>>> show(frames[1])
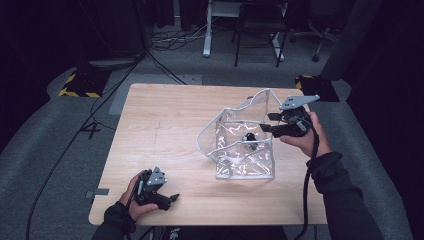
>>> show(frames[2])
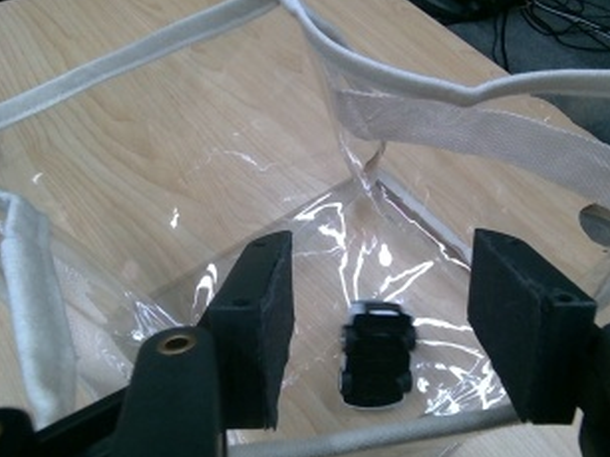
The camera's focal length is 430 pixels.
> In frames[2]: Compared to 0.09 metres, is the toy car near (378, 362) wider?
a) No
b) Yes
a)
